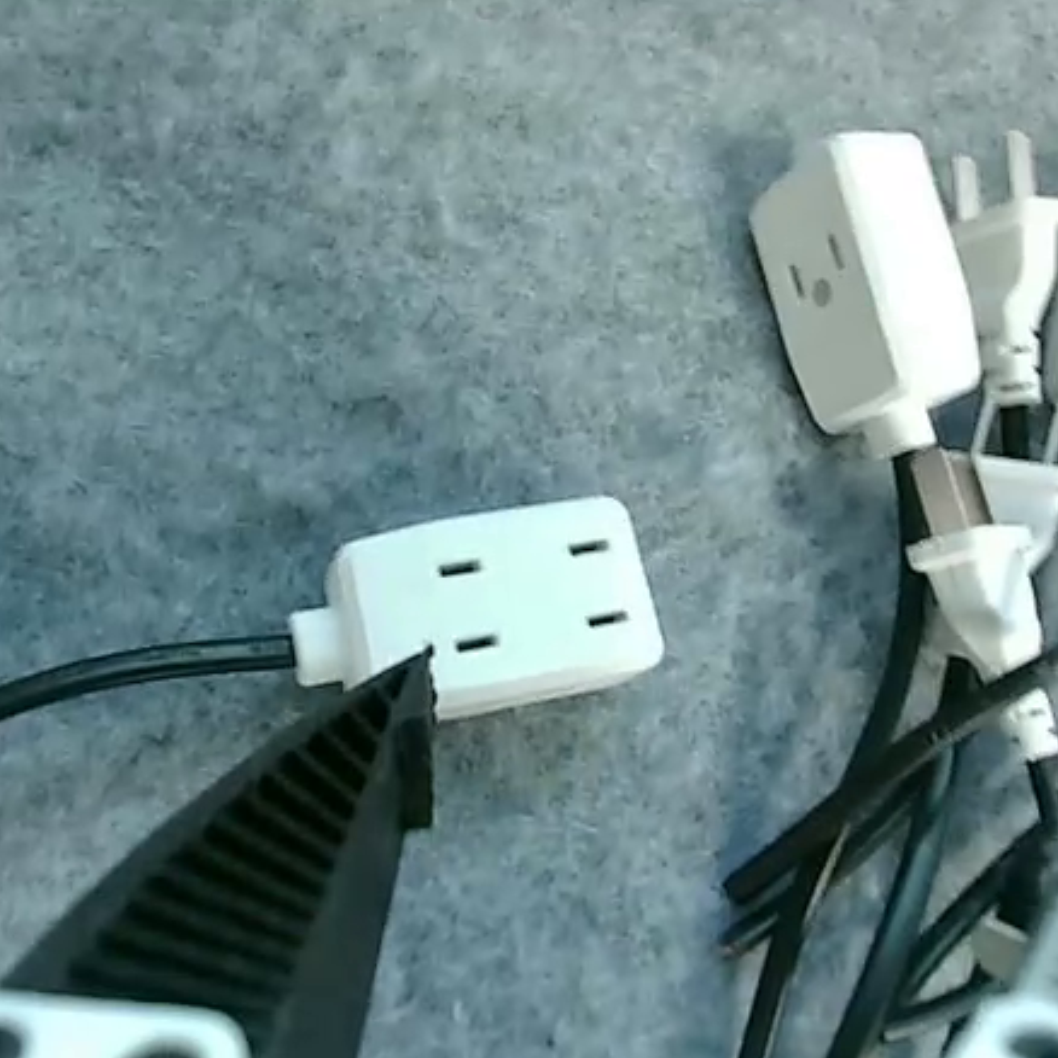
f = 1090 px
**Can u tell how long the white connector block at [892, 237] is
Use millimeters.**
~56 mm

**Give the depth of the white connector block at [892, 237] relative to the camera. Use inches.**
~7.4 in

